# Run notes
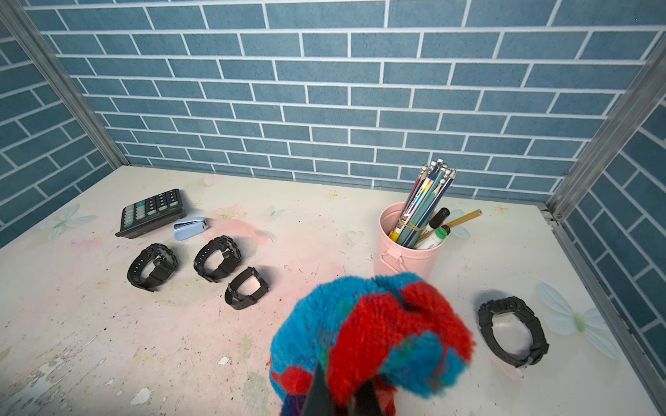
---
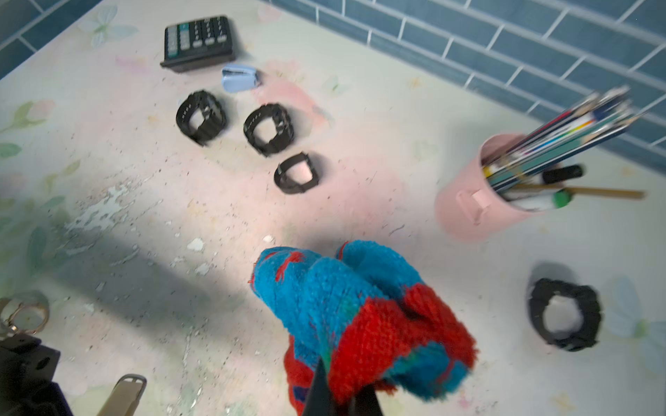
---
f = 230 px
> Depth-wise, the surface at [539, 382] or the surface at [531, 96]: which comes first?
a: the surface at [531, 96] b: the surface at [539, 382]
b
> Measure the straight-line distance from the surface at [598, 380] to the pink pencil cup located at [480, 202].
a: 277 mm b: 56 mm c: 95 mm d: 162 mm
a
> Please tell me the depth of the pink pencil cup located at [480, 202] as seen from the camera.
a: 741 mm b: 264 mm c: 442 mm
b
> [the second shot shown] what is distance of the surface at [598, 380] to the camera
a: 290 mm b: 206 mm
a
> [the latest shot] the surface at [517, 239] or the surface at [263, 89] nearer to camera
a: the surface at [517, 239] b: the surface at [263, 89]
a
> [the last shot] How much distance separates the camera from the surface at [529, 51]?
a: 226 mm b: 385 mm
b
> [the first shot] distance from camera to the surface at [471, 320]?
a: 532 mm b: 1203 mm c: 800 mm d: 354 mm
d
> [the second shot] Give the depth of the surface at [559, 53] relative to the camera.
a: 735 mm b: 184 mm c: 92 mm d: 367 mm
d
